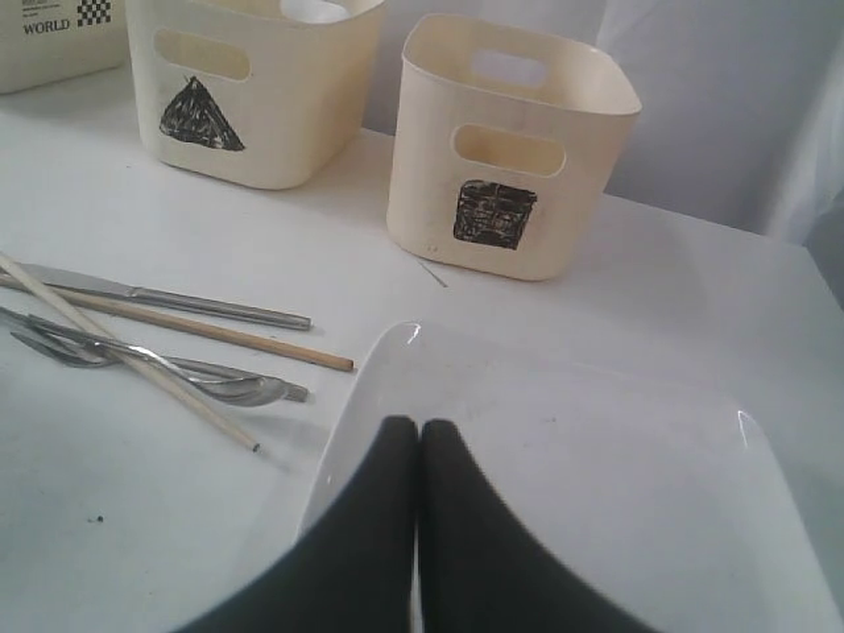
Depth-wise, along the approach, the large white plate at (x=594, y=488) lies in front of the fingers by 19.0 centimetres.
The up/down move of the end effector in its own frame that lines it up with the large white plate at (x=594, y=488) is 15.2 centimetres down.
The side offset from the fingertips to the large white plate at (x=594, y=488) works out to 9.6 centimetres to the right.
